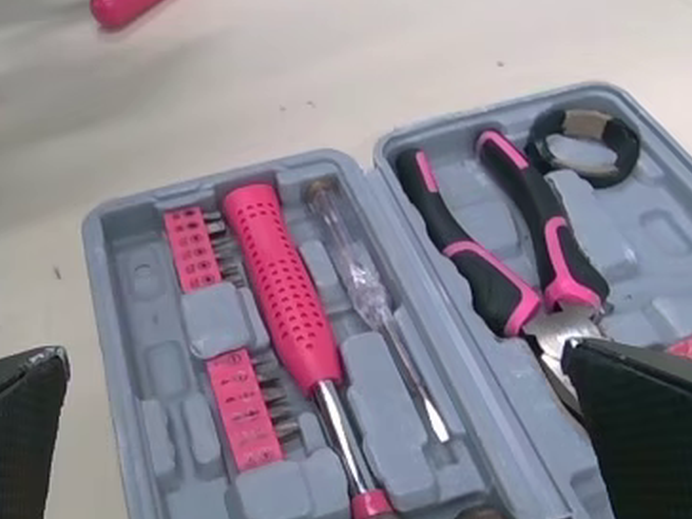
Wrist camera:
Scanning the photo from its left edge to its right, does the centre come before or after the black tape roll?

Before.

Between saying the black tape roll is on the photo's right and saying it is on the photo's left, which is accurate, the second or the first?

The first.

